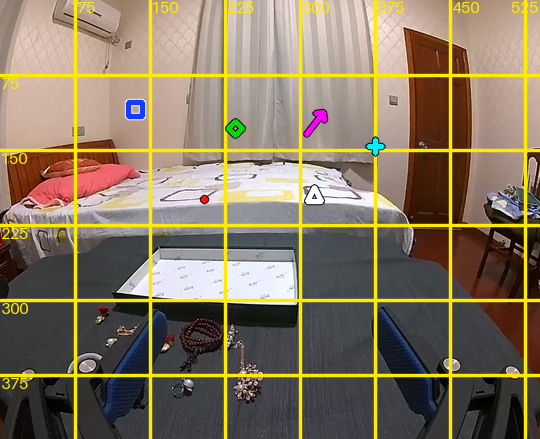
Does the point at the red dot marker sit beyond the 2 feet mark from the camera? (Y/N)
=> Y
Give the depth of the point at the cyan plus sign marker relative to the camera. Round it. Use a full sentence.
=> The point at the cyan plus sign marker has a depth from the camera of 7 feet.
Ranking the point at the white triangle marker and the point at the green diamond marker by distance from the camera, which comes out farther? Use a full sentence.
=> When the point at the white triangle marker and the point at the green diamond marker are compared by camera distance, the farther is the point at the green diamond marker.
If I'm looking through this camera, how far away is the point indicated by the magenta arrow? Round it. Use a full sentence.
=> The depth at the point indicated by the magenta arrow is 6 feet.
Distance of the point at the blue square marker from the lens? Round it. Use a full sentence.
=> The point at the blue square marker lies at roughly 7 feet from the camera.
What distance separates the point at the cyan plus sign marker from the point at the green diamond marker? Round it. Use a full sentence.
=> A straight line from the point at the cyan plus sign marker to the point at the green diamond marker would be 4 feet long.
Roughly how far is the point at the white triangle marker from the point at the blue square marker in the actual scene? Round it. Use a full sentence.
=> The estimated distance from the point at the blue square marker to the point at the white triangle marker is 7 feet.
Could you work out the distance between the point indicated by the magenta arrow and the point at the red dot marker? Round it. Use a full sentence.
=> The estimated distance from the point at the red dot marker to the point indicated by the magenta arrow is 5 feet.
